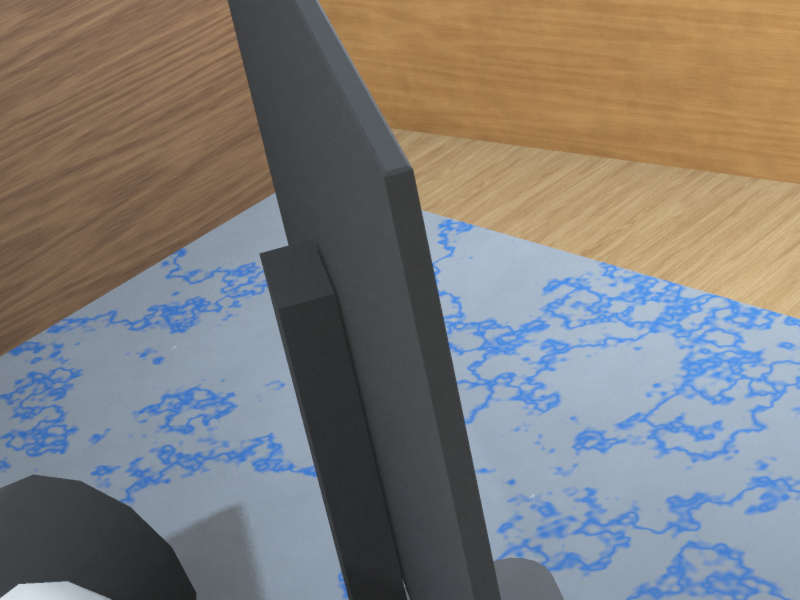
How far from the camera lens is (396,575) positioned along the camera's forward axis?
0.838 metres

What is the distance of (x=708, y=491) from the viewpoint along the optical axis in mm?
1053

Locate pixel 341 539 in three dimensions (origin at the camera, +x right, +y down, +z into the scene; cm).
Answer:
(-2.7, 11.0, 82.2)

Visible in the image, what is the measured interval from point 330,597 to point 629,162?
2162 mm

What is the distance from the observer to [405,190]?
46.9 cm

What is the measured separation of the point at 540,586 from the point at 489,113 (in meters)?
2.317

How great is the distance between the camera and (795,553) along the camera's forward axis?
99.1 cm

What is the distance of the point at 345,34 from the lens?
11.041 ft

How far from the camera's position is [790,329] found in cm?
118.5

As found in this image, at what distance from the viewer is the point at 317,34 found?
22.09 inches

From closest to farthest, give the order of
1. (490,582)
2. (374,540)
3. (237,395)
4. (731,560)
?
1. (490,582)
2. (374,540)
3. (731,560)
4. (237,395)

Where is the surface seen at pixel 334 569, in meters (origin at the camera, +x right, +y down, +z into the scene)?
(-0.039, 0.159, 1.056)

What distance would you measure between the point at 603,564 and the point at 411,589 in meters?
0.224

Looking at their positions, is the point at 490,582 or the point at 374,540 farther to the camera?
the point at 374,540

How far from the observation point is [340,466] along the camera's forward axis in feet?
2.636

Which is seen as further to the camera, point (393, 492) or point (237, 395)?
point (237, 395)

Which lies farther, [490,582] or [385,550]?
[385,550]

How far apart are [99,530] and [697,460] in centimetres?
48.8

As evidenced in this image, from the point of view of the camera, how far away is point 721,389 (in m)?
1.141

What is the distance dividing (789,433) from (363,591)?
0.360 metres

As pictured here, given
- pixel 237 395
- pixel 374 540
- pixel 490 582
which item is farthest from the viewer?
pixel 237 395

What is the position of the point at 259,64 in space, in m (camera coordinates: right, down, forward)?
(-0.069, -0.115, 0.873)

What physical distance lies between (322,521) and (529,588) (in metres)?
0.162
